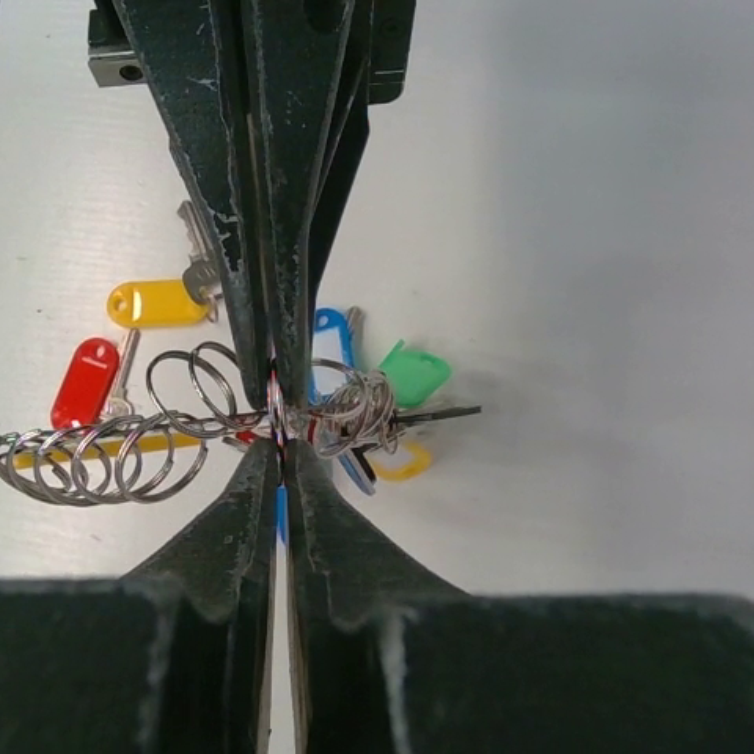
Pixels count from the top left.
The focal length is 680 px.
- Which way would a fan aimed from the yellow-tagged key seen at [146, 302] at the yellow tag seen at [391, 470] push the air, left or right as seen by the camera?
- right
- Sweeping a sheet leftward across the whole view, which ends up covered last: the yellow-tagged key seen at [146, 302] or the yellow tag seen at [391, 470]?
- the yellow-tagged key
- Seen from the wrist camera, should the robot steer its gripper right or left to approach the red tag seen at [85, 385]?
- left
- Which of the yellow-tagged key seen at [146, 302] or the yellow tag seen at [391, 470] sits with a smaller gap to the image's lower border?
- the yellow tag
